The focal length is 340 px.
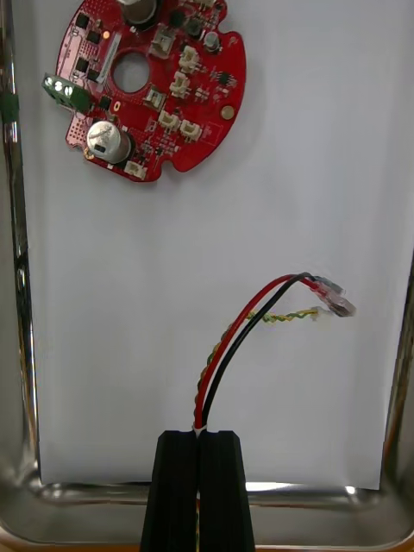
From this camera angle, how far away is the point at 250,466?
211 mm

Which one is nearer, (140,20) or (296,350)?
(140,20)

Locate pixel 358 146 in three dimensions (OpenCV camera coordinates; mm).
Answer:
(82, -67, 174)

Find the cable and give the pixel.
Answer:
(247, 310)

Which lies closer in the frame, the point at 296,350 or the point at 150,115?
the point at 150,115

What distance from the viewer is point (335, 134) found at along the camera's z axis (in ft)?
0.566

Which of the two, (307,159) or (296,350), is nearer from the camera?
(307,159)

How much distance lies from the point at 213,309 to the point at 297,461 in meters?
0.114

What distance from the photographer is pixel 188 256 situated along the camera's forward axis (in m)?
0.183

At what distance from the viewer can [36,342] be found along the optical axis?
0.191 meters

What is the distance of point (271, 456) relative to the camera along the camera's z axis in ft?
0.689

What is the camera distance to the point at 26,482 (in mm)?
198

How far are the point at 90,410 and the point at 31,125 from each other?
159mm

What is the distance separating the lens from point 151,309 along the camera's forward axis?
0.619ft

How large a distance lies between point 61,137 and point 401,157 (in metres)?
0.175

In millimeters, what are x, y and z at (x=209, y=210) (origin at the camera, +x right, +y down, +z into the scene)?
(5, -34, 178)

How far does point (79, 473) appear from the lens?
210 millimetres

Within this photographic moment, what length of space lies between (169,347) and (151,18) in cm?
16.2
